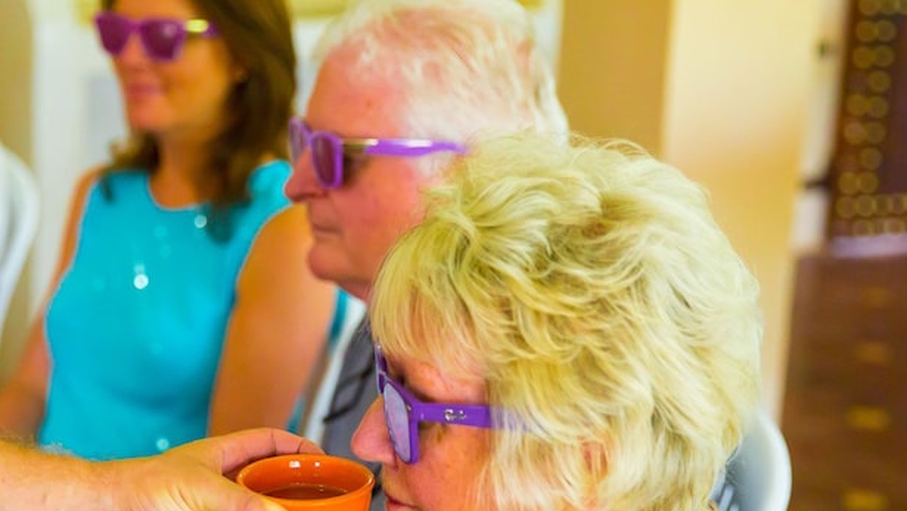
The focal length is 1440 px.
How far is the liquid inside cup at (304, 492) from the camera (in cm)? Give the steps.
Edge pixels: (263, 492), (346, 492)
Real size ≈ 8.8 cm
Size in the image = 346 - 263 = 83 px
Depth = focal length * real size / size in the image = 1440 * 8.8 / 83 = 152.7 cm
